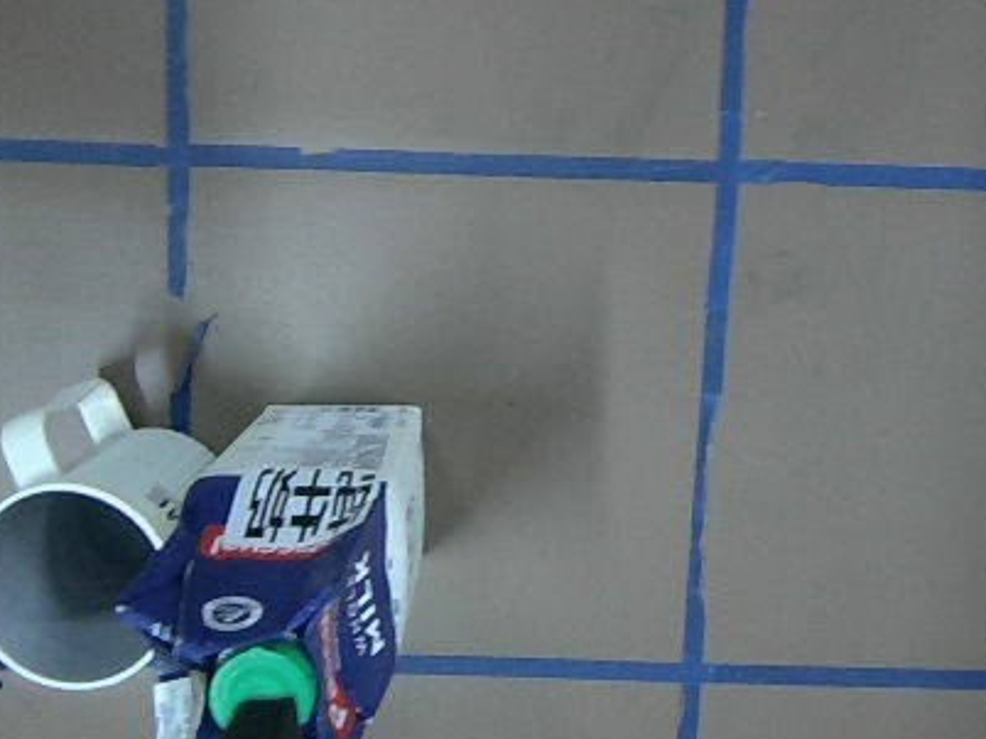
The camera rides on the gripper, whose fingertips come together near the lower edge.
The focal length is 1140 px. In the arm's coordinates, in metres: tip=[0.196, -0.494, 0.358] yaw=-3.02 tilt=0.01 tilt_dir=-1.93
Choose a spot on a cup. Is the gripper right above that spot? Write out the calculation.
Cup: pixel (101, 482)
Where the gripper would land: (581, 352)
Error right in the picture ≈ -0.188 m
Error up in the picture ≈ -0.033 m
Picture right, in the arm's axes = (cos(yaw), sin(yaw)) = (cos(-3.02), sin(-3.02)) = (-0.993, -0.121)
Picture up, in the arm's axes = (-sin(yaw), cos(yaw)) = (0.121, -0.993)
Move = error right × picture right + error up × picture up = -0.188 × (-0.993, -0.121) + (-0.033) × (0.121, -0.993) = (0.183, 0.056) m
New position = tip + move = (0.196, -0.494) + (0.183, 0.056) = (0.379, -0.438) m
Distance to move = √(0.183² + 0.056²) = 0.191 m
Lined up (within 0.02 m)? 0.191 ≥ 0.02, so no
